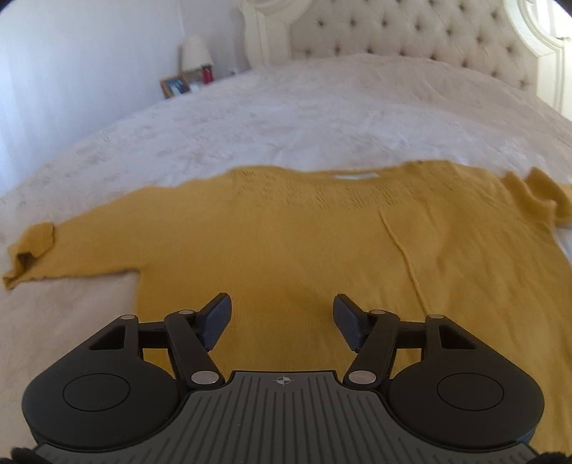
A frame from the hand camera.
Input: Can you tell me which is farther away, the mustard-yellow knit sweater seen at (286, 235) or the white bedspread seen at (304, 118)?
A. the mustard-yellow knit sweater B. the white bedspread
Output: B. the white bedspread
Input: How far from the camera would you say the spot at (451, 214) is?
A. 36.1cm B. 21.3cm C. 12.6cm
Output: B. 21.3cm
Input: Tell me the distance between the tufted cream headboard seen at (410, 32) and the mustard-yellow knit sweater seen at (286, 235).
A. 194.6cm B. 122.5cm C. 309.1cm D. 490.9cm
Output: B. 122.5cm
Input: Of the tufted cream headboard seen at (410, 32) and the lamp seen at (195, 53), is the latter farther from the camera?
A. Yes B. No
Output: A. Yes
